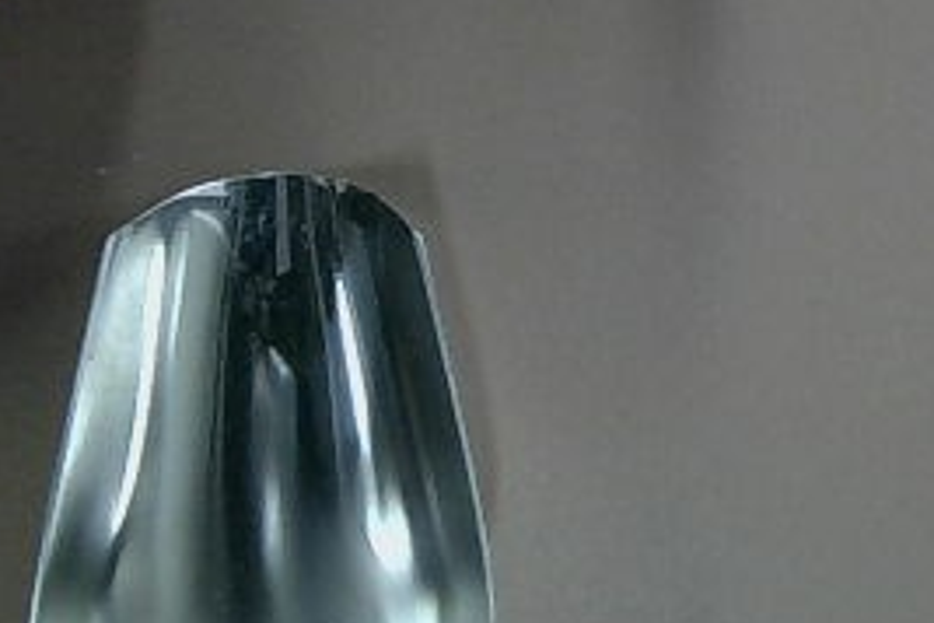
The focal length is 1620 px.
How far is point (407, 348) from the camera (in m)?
0.367
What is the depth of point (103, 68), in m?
0.374
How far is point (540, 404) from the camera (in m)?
0.388
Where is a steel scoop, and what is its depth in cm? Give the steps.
Position in the image: (264, 526)
Edges: (36, 575), (491, 575)
Apparent size = 491 - 36 = 455 px
Real size ~ 9.6 cm
Depth = focal length * real size / apparent size = 1620 * 9.6 / 455 = 34.2 cm
